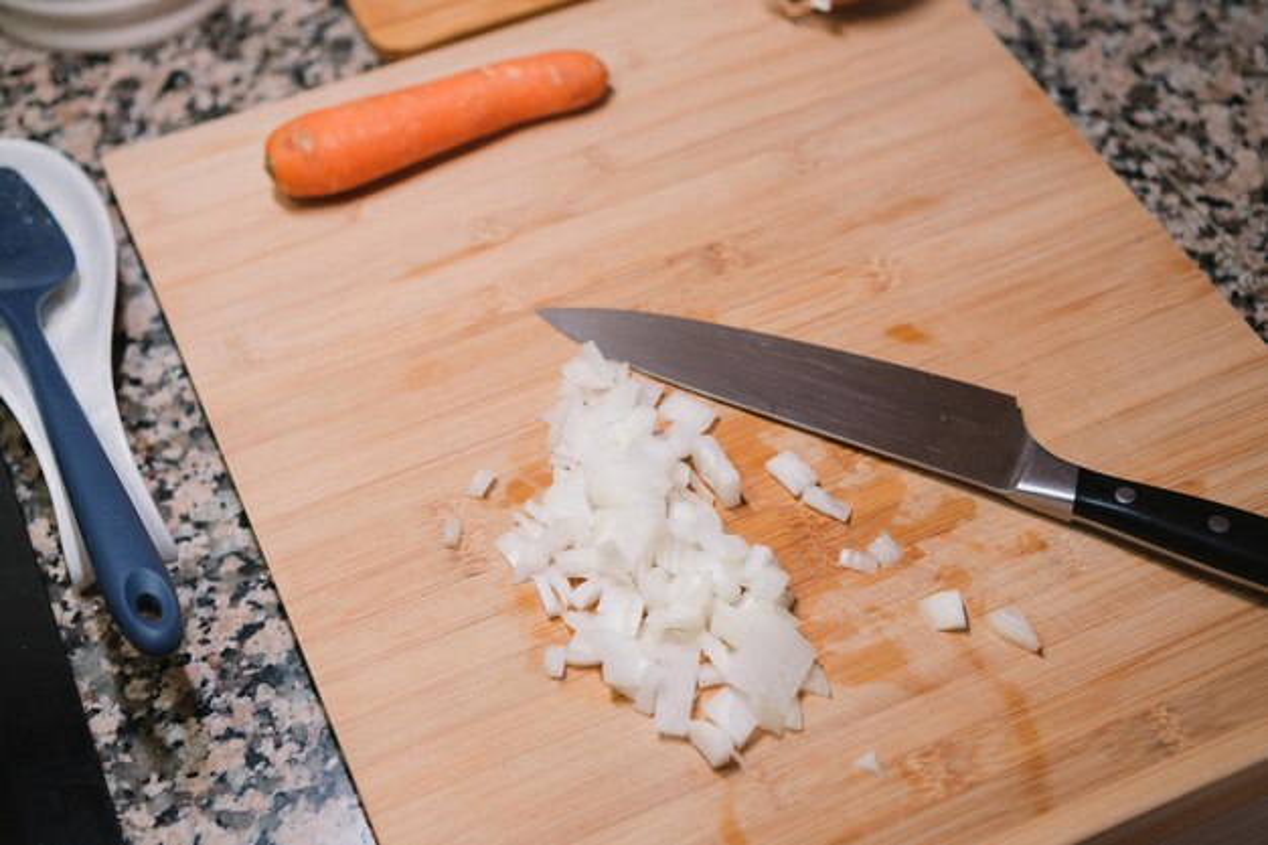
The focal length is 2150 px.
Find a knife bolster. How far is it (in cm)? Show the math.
Location: (1046, 483)
Edge pixels: (1027, 442), (1066, 521)
Size in pixels = sqrt((1066 - 1027)^2 + (521 - 442)^2) = 88 px
Real size: about 3.2 cm
Distance from the camera = focal length * real size / size in pixels = 2150 * 3.2 / 88 = 78.2 cm
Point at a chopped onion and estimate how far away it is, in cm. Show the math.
Location: (657, 564)
Edge pixels: (564, 369), (746, 738)
Size in pixels = sqrt((746 - 564)^2 + (738 - 369)^2) = 411 px
Real size: about 14.9 cm
Distance from the camera = focal length * real size / size in pixels = 2150 * 14.9 / 411 = 77.9 cm
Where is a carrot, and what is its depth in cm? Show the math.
Location: (424, 120)
Edge pixels: (266, 165), (602, 67)
Size in pixels = sqrt((602 - 266)^2 + (165 - 67)^2) = 350 px
Real size: about 14.5 cm
Distance from the camera = focal length * real size / size in pixels = 2150 * 14.5 / 350 = 89.1 cm
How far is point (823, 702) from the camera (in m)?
0.758
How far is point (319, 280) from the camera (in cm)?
86.7
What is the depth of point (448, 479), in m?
0.812
